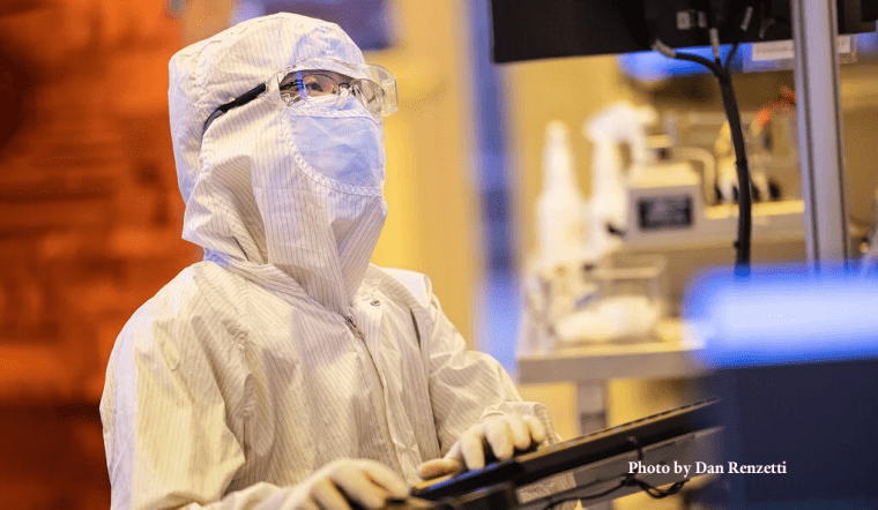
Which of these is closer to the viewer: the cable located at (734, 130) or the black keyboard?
The black keyboard.
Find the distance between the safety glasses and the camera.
1.68 metres.
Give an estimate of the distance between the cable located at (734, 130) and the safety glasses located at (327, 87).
0.56 metres.
